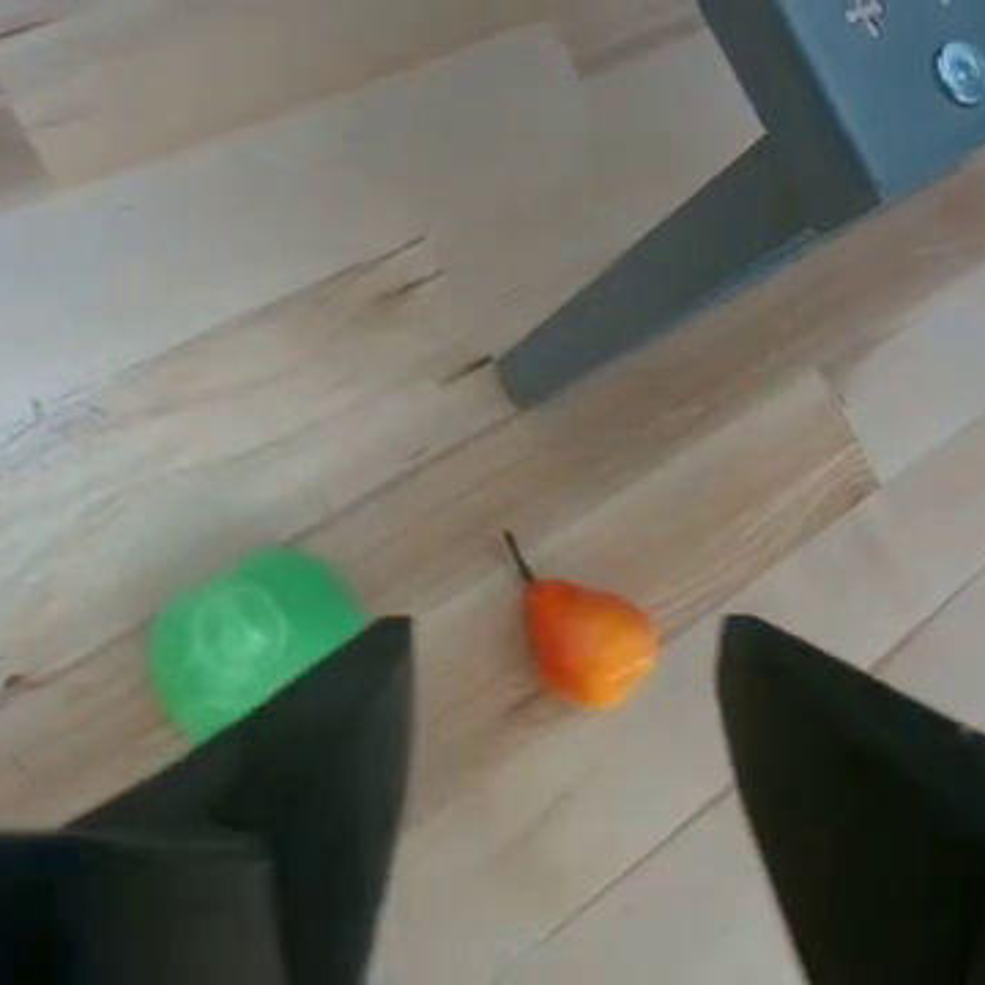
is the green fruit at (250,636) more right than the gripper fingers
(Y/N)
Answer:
N
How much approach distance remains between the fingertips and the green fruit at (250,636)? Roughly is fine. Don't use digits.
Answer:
Seventy-one millimetres
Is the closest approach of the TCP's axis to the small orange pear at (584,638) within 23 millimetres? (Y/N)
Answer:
N
